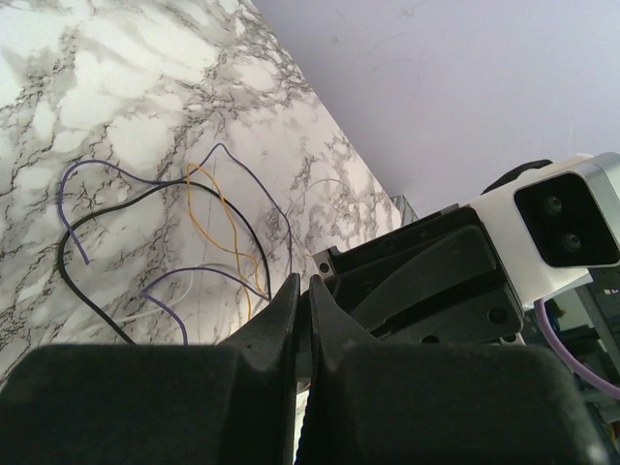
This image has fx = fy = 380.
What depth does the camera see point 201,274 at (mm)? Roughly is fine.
282 mm
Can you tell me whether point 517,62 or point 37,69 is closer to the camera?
Point 37,69
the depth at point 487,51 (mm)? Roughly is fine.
603 mm
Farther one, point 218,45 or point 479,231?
Point 218,45
